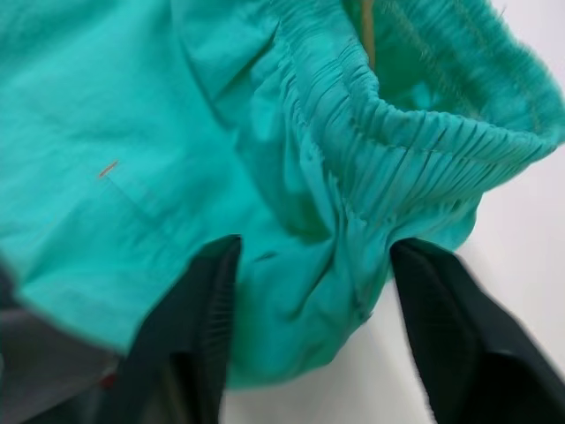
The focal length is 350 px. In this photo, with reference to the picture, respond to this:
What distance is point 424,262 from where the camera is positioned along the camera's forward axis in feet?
0.252

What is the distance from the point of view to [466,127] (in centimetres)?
7.1

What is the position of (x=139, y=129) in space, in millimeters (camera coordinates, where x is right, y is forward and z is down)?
(-53, 132, -31)

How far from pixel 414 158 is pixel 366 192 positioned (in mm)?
14

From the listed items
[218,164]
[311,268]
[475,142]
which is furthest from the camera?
[218,164]

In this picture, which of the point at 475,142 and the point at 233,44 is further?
the point at 233,44

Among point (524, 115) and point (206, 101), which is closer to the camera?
point (524, 115)

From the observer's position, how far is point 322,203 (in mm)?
95

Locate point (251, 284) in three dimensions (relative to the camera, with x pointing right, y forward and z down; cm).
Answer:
(-0.8, 10.2, 2.1)

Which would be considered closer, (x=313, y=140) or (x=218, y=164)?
(x=313, y=140)

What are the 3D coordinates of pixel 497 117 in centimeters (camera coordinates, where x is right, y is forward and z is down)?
(6.1, 9.6, -2.6)

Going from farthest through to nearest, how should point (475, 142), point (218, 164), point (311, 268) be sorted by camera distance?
point (218, 164) > point (311, 268) > point (475, 142)

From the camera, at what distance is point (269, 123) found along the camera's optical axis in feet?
0.373

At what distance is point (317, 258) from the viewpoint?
0.323 feet

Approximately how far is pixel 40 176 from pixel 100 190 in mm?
24

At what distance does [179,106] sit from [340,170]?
3.09 inches

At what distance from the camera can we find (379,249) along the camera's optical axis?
0.090 m

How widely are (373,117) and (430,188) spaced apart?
0.077ft

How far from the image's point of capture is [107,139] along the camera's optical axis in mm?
129

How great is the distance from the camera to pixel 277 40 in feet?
0.368

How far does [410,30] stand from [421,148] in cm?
5.7

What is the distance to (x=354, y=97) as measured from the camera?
0.079 meters

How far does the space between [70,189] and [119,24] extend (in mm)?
72
